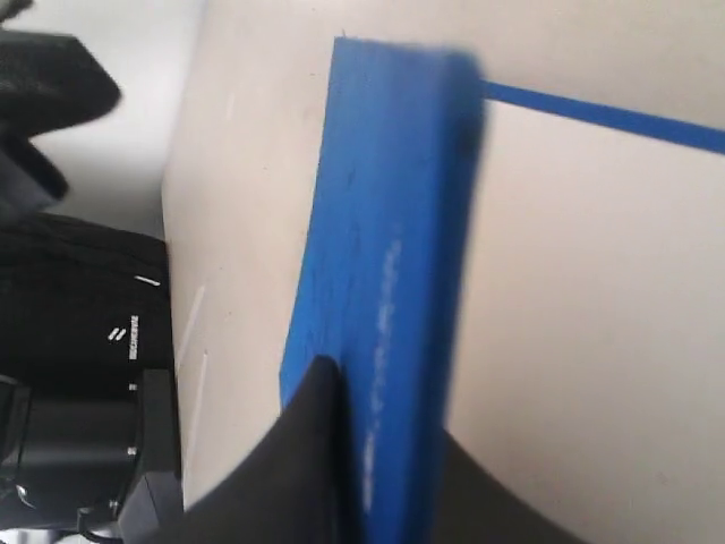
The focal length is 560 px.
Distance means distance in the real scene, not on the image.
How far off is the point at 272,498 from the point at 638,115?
0.122 meters

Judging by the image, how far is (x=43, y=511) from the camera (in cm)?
47.6

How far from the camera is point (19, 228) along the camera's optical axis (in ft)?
1.839

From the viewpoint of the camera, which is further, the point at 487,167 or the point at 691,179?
the point at 487,167

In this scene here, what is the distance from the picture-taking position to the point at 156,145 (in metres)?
0.822

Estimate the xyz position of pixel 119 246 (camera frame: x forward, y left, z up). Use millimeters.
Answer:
(625, 269, 1)

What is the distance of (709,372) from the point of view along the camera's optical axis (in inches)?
4.50

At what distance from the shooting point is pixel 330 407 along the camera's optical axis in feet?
0.306

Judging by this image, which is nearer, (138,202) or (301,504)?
(301,504)

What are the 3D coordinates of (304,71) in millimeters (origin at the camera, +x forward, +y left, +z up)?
(362, 37, 113)

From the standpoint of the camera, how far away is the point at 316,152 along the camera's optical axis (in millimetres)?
321

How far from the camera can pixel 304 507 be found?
6.6 centimetres

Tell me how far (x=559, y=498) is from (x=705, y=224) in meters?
0.075

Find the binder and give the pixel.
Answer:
(385, 227)

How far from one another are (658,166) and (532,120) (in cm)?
4.7

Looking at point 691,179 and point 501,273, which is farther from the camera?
point 501,273

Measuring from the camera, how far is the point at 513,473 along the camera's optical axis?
0.513 ft

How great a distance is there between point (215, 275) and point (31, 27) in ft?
1.473
